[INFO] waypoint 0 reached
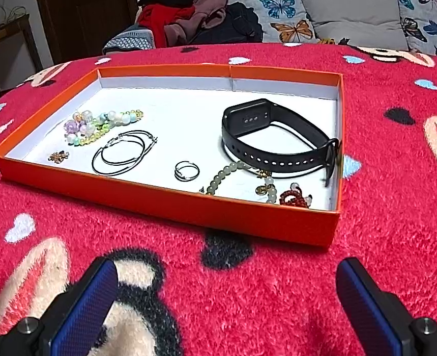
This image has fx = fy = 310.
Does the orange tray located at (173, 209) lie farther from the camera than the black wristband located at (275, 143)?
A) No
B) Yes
A
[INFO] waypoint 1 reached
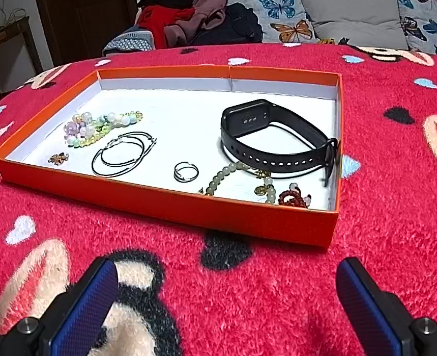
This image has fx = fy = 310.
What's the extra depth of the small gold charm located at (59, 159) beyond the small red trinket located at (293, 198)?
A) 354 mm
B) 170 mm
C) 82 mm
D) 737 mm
C
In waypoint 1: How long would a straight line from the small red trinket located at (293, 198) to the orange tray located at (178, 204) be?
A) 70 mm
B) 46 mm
A
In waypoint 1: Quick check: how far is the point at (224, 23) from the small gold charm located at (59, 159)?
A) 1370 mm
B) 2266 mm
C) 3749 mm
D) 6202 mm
A
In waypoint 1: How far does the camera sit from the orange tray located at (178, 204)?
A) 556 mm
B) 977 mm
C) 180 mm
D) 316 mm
C
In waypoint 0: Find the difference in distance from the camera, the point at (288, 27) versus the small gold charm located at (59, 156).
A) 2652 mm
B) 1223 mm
B
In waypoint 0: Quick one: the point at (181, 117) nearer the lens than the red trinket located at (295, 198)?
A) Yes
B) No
B
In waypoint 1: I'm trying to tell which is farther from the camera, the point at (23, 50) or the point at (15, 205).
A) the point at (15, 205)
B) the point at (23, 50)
B
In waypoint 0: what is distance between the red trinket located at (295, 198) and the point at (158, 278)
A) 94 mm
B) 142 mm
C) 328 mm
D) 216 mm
A
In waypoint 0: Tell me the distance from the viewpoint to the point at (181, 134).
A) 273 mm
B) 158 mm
A
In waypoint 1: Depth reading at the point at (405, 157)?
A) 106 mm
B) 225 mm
B
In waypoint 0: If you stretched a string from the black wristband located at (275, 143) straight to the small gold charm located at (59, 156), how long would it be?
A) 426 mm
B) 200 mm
B
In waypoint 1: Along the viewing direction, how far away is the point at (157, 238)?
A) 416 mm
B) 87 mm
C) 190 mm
C
